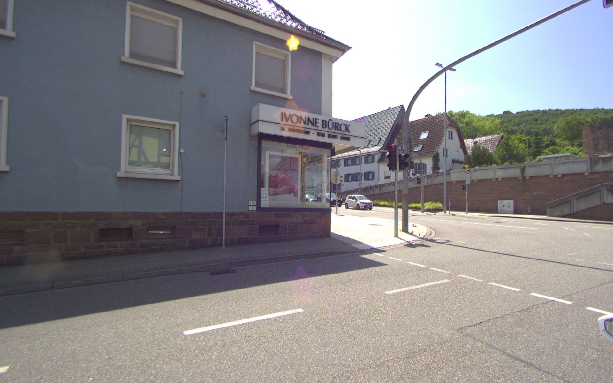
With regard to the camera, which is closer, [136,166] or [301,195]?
[136,166]

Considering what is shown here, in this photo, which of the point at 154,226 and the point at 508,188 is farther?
the point at 508,188

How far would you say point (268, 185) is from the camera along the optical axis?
10.3m

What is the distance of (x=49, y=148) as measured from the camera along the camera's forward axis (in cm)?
687

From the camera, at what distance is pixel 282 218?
32.4ft

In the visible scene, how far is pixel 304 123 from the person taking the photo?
968 cm

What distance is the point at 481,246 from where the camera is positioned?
8.99 metres

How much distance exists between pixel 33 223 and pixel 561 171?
35.9 meters

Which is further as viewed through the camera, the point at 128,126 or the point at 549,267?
the point at 128,126

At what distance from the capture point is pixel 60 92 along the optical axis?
6969 mm

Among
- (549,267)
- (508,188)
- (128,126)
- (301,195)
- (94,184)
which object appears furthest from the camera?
(508,188)

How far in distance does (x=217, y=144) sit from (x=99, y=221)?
340 centimetres

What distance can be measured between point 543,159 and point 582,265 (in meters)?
28.0

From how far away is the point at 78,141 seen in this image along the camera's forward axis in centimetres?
715

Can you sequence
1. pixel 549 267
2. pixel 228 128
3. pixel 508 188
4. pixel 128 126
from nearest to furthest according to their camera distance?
pixel 549 267 → pixel 128 126 → pixel 228 128 → pixel 508 188

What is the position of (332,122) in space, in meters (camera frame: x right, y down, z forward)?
(0.79, -2.26, 10.37)

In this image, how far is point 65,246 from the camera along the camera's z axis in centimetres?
697

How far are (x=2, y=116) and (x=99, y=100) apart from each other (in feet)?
5.78

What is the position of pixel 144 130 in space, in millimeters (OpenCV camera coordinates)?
(-4218, -1559, 8076)

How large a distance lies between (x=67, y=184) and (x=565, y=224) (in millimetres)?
20508

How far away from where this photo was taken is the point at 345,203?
34.6 meters

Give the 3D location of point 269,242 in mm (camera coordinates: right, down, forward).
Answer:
(-1165, 1387, 9399)

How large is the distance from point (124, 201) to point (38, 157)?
1.86m
